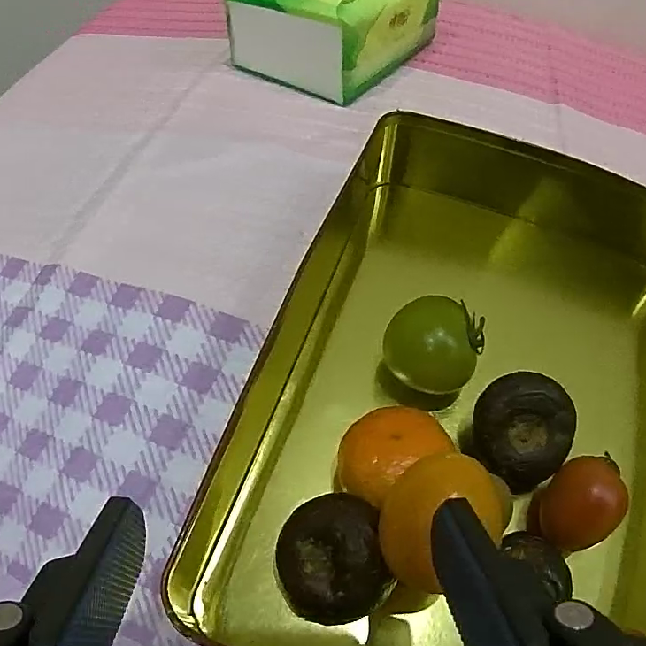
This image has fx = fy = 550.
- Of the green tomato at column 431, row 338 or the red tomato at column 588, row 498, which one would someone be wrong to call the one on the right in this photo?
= the green tomato
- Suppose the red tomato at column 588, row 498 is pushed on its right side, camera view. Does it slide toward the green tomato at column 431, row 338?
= yes
